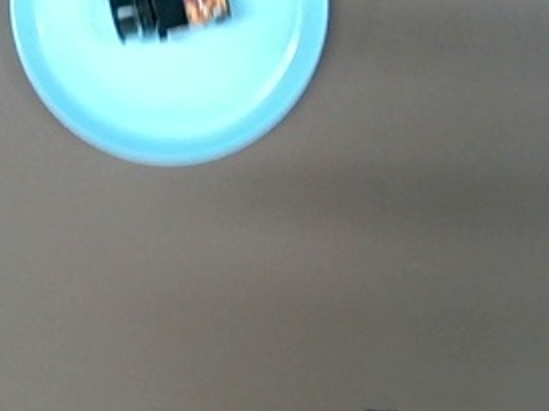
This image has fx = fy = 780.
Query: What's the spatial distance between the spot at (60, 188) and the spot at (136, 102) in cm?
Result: 7.6 centimeters.
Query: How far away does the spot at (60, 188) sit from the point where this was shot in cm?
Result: 48.5 centimeters.
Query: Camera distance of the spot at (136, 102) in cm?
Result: 46.8 centimeters.
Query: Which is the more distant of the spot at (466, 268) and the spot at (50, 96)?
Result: The spot at (466, 268).
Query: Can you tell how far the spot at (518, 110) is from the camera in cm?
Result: 49.2 centimeters.
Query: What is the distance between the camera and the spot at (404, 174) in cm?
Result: 49.9 centimeters.
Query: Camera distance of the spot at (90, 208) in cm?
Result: 49.0 centimeters.
